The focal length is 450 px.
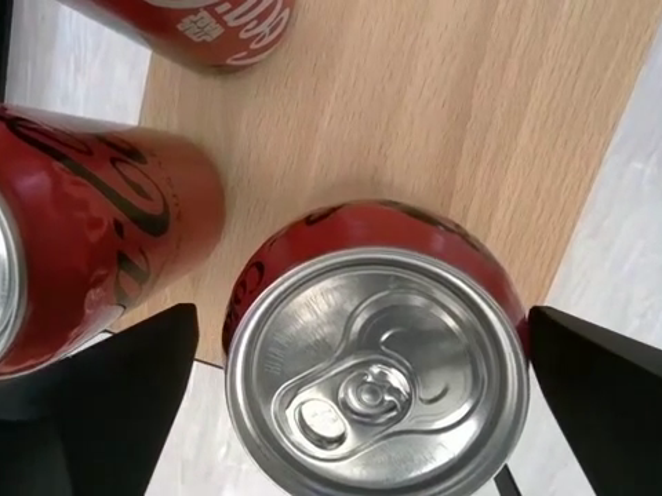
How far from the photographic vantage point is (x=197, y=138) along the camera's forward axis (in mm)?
195

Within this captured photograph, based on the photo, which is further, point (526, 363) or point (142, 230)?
point (142, 230)

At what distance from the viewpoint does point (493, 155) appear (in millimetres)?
190

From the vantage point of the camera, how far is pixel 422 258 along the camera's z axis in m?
0.077

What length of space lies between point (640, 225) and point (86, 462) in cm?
26.1

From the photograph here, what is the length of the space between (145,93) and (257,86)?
1.98 inches

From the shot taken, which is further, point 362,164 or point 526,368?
point 362,164

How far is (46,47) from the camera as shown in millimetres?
236

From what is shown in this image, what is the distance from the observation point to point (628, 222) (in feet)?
0.768

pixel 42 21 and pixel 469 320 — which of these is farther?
pixel 42 21

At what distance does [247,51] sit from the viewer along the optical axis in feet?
0.528

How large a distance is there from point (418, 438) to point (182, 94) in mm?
170

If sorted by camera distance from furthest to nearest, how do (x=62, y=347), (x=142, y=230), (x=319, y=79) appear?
(x=319, y=79), (x=142, y=230), (x=62, y=347)

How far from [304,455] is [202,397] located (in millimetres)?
201

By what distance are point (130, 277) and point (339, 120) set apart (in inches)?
4.62

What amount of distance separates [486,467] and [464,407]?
0.013 m

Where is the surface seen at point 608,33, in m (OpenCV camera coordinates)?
(0.108, -0.084, 0.179)

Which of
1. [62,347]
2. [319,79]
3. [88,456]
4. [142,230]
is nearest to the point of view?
[88,456]

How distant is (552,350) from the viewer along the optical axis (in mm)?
98

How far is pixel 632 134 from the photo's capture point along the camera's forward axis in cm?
22.7

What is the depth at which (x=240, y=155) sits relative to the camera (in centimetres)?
19.6

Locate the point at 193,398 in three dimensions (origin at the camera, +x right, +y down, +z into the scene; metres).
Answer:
(-0.083, 0.091, 0.264)

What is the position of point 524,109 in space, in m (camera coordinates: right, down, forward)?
(0.079, -0.057, 0.186)
